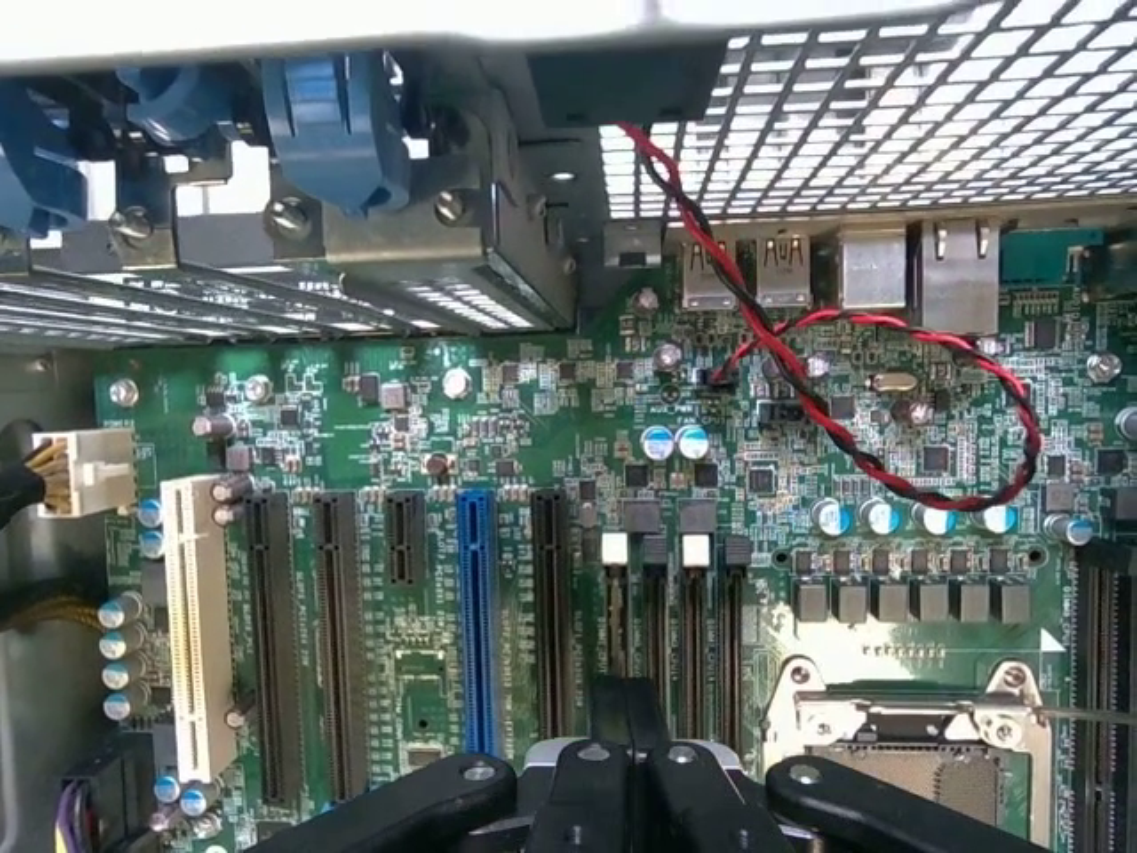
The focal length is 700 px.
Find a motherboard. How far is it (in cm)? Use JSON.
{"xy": [432, 532], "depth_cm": 20.0}
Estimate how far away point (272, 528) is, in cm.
19.6
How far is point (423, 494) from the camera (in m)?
0.199
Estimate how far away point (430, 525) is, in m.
0.200
